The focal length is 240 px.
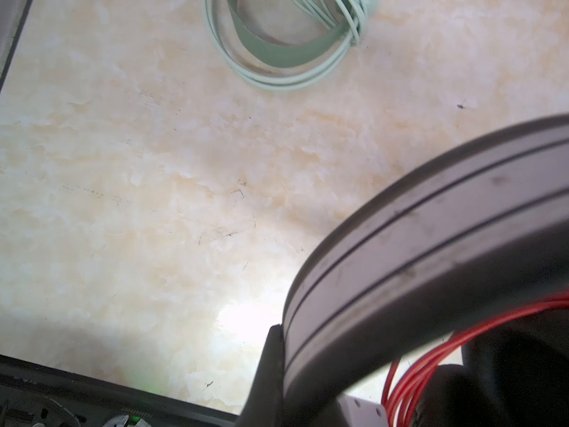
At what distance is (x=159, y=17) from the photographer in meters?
0.282

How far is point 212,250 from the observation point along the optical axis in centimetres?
28.4

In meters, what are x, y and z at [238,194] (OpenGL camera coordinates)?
(-0.054, 0.022, -0.286)

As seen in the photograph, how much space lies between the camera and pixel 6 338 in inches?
10.68

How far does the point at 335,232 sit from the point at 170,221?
0.832ft

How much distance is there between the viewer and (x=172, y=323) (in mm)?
281

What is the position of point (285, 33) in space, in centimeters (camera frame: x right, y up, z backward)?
(0.1, 21.0, -29.0)

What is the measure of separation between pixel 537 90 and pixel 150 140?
1.658 feet

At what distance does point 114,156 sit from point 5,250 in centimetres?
15.1

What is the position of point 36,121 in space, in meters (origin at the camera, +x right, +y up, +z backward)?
(-0.284, 0.098, -0.274)

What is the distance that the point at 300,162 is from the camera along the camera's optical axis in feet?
0.952

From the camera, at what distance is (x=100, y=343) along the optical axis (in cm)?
27.7

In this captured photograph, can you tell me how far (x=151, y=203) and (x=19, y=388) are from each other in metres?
0.224

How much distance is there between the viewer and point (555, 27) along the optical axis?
31.1 centimetres

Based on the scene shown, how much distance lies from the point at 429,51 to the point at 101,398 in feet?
1.800

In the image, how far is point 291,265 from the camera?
0.289 metres

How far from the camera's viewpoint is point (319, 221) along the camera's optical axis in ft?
0.954

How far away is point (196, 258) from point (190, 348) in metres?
0.096
